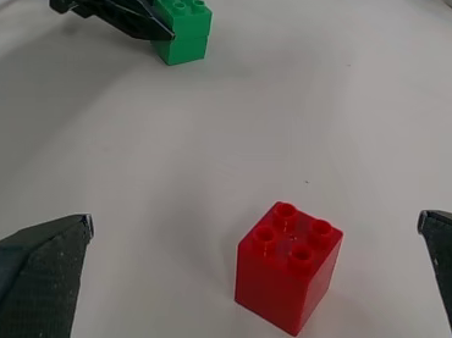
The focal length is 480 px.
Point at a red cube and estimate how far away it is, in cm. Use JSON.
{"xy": [287, 266], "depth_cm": 17.8}
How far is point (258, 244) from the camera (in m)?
0.181
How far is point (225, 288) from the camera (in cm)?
21.7
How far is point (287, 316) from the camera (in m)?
0.192
